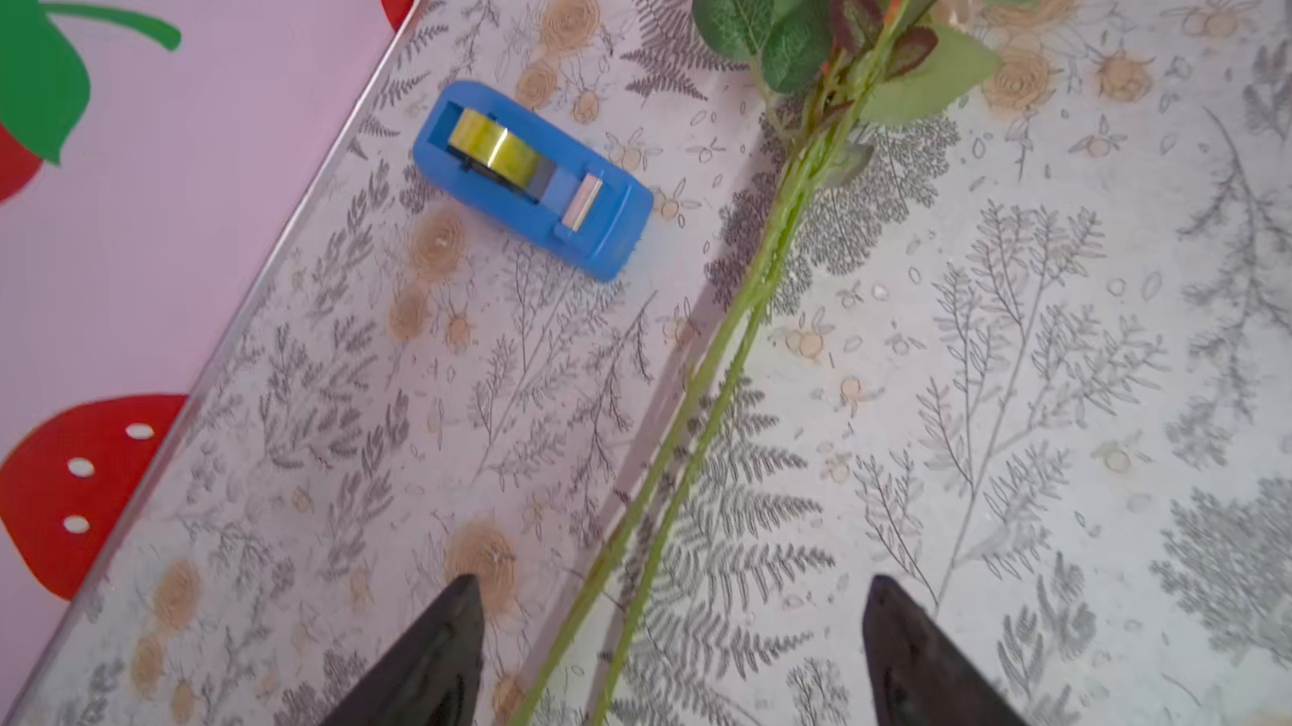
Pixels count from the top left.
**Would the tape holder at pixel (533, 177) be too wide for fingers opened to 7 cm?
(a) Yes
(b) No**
b

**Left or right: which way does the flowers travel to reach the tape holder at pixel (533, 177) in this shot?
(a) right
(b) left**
b

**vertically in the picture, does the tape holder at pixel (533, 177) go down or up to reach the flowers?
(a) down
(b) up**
b

